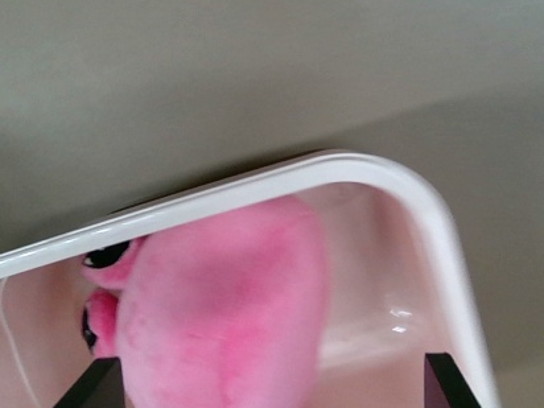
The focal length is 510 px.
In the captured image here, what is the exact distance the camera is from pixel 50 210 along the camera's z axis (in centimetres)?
45.2

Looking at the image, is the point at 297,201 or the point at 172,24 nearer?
the point at 297,201

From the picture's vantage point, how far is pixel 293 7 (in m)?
0.374

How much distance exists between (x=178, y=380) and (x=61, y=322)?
0.178 meters

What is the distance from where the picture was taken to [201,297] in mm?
300

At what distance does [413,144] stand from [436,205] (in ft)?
0.461

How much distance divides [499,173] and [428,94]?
87mm

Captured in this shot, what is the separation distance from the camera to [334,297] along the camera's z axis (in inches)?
16.91

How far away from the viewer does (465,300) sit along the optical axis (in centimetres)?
27.8

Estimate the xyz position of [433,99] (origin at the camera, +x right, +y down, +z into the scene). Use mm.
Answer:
(125, -81, 383)

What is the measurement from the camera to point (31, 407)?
1.266 ft

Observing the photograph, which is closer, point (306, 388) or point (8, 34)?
point (306, 388)

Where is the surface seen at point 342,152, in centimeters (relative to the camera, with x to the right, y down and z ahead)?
(5.6, -4.1, 39.7)

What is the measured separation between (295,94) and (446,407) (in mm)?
304

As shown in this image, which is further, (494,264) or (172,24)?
(494,264)

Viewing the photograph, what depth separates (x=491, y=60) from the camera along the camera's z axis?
1.208 ft

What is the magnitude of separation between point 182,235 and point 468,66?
24.4cm

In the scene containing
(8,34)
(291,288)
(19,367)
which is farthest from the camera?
(8,34)

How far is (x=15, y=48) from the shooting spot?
0.412 metres

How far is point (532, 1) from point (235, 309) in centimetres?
30.0

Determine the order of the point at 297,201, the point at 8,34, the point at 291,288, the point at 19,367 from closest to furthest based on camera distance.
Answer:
1. the point at 291,288
2. the point at 297,201
3. the point at 19,367
4. the point at 8,34

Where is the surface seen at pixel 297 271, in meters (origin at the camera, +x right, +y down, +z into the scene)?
(0.016, 0.040, 0.309)

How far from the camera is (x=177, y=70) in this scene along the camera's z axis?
40.0cm
